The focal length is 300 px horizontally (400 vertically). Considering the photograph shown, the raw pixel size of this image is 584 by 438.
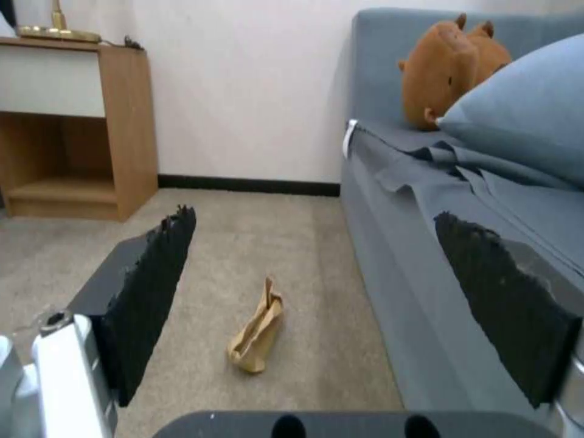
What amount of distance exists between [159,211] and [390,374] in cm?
94.0

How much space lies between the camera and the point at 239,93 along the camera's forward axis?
1265 mm

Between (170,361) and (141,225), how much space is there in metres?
0.580

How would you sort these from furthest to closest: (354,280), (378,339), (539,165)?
(354,280) → (378,339) → (539,165)

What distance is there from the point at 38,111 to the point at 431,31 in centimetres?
120.5

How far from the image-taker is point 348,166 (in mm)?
949

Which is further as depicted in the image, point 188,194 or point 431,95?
point 188,194

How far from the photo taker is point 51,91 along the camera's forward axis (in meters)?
0.918

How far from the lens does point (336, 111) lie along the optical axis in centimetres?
128.9

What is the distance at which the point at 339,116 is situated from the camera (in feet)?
4.246

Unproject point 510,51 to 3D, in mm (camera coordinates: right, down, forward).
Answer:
(777, -453, 1053)

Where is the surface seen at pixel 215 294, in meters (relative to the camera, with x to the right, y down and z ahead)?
(-0.202, 0.144, 0.763)

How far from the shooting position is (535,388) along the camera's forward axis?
0.079 metres

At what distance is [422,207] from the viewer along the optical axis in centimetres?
37.7

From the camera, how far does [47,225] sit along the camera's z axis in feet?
3.232

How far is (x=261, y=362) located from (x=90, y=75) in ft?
2.814

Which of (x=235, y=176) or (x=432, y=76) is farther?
(x=235, y=176)
